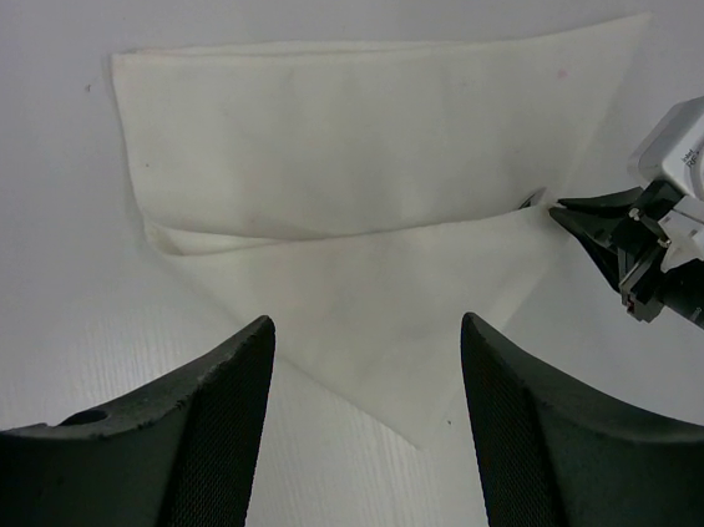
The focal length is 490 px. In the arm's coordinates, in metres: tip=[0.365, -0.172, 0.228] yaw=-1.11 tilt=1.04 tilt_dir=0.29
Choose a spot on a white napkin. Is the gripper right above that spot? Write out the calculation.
White napkin: pixel (329, 183)
Where the gripper would land: (283, 325)
Error right in the image ≈ 0.032 m
Error up in the image ≈ 0.108 m
Image right, in the arm's axes = (cos(yaw), sin(yaw)) = (cos(-1.11), sin(-1.11)) = (0.445, -0.896)
Image up, in the arm's axes = (-sin(yaw), cos(yaw)) = (0.896, 0.445)
Move = error right × image right + error up × image up = 0.032 × (0.445, -0.896) + 0.108 × (0.896, 0.445) = (0.111, 0.019) m
New position = tip + move = (0.365, -0.172) + (0.111, 0.019) = (0.476, -0.153) m
Length of the move = √(0.111² + 0.019²) = 0.113 m
Lined up (within 0.02 m)? 0.113 ≥ 0.02, so no
